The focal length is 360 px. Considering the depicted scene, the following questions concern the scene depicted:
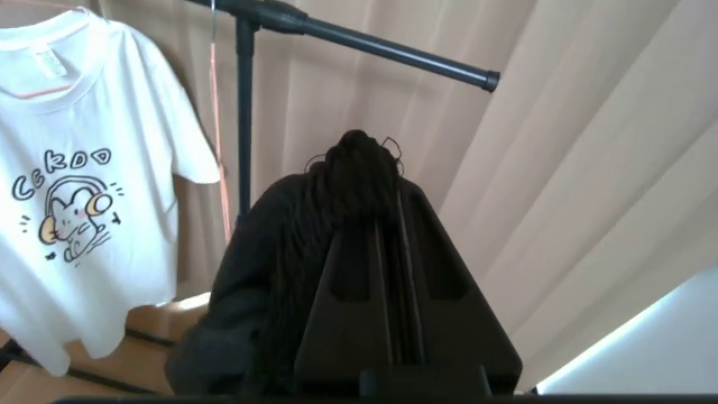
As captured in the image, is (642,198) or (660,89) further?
(642,198)

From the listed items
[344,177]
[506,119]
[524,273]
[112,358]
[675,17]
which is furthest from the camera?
[112,358]

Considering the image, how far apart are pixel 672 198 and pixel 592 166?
0.623 feet

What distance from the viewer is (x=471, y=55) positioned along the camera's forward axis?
662mm

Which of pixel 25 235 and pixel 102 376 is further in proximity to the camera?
pixel 102 376

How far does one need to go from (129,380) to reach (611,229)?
1.462 meters

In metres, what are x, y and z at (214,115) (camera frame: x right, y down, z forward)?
(-0.316, -0.198, 0.817)

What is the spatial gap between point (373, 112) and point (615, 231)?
0.632 meters

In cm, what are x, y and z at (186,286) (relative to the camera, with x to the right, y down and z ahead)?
(-61.8, 30.2, 133.1)

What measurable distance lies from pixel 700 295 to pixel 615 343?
0.297 meters

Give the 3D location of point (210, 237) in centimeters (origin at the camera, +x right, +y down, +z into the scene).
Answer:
(-43.9, 10.1, 110.1)

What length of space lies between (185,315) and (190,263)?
0.279 meters

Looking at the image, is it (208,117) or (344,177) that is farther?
(208,117)

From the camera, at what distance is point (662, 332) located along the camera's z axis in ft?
3.120

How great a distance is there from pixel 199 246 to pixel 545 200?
98.6 cm

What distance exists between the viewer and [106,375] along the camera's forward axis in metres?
1.168

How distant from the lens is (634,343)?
1025mm

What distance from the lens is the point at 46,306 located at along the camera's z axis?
733 millimetres

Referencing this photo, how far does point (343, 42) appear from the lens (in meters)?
0.408

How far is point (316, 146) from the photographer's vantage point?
33.51 inches

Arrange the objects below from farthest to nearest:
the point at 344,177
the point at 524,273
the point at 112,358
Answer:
the point at 112,358 → the point at 524,273 → the point at 344,177

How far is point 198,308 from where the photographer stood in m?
1.397

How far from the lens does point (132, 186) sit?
78.4 cm
